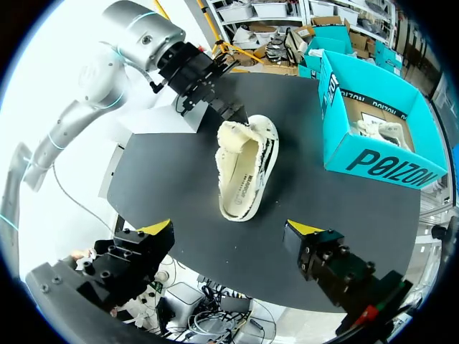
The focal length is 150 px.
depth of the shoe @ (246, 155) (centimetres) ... 34.6
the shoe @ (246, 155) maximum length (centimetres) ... 19.3
